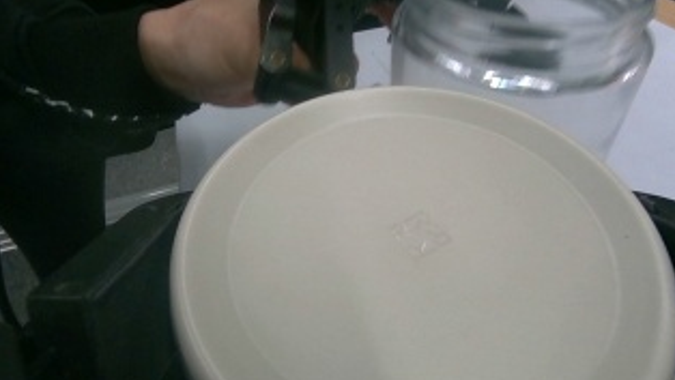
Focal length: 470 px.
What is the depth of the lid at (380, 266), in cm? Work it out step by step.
Real size ≈ 7.5 cm
Opposite edges: (173, 266), (669, 266)
Size in pixels = 669 - 173 = 496 px
Distance = focal length * real size / size in pixels = 470 * 7.5 / 496 = 7.1 cm
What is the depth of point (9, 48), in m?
0.25
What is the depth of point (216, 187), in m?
0.08
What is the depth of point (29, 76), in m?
0.26
